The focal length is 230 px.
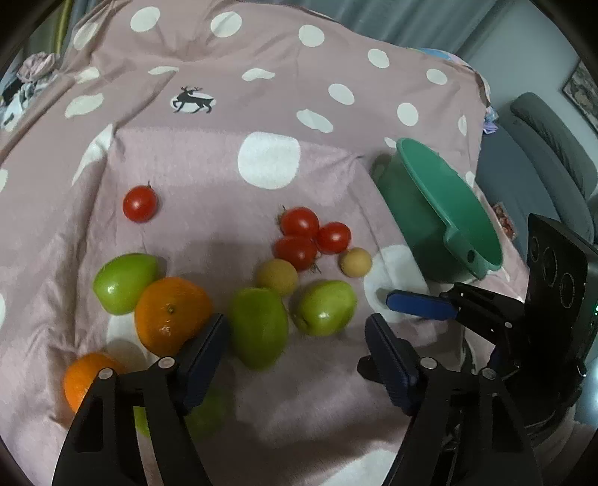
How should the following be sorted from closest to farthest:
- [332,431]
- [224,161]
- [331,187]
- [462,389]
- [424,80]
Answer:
[462,389]
[332,431]
[224,161]
[331,187]
[424,80]

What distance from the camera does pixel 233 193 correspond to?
19.8 centimetres

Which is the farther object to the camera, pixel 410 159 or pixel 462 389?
pixel 410 159

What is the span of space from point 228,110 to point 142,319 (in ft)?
0.956

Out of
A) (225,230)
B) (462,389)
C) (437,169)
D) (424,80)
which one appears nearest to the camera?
(462,389)

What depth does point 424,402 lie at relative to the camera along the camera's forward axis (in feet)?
0.176

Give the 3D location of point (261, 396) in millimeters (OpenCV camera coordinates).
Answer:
(-22, 87, 122)

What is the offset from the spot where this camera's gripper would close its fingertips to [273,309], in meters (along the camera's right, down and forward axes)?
(-0.013, -0.005, -0.007)

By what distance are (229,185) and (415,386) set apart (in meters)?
0.205

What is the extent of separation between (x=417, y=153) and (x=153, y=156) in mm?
330

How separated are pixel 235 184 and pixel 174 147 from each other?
0.232 feet

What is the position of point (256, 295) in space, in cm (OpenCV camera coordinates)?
(-2.3, 2.2, 12.6)

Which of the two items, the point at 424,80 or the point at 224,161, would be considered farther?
the point at 424,80

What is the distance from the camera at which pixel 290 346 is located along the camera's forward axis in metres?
0.148

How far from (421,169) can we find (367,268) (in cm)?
22.2

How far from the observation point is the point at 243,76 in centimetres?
34.8

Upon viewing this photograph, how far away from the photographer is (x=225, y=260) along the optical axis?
16.3cm

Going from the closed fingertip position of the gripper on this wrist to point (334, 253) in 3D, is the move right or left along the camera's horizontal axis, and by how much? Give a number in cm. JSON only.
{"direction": "right", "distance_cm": 3.2}

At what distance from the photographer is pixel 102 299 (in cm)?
9.2

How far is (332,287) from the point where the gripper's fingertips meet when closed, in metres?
0.033

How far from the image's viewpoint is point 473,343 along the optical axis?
0.711ft

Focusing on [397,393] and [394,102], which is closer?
[397,393]

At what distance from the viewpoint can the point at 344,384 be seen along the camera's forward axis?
0.143m

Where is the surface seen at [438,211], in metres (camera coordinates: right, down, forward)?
(0.123, -0.038, 0.171)

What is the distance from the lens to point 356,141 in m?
0.357

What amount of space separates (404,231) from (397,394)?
178 millimetres

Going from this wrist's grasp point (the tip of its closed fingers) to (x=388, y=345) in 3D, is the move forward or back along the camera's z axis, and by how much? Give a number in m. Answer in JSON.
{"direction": "back", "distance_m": 0.042}
